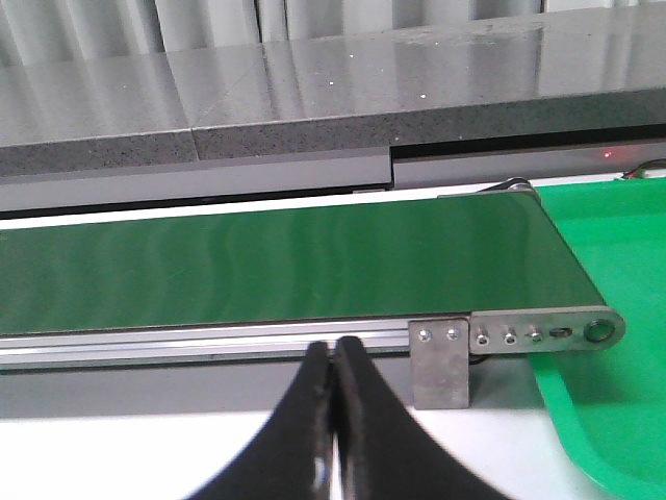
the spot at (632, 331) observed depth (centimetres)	35.6
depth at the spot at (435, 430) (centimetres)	30.7
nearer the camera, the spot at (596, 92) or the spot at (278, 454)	spot at (278, 454)
